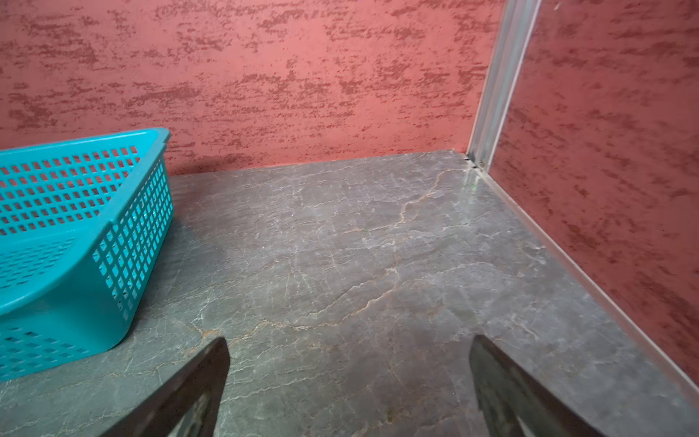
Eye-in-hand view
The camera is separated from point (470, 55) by forty centimetres.
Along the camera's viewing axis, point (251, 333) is twenty-two centimetres out.
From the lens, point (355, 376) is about nineteen centimetres away.
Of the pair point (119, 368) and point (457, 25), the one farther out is point (457, 25).
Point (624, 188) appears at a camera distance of twenty-five centimetres.
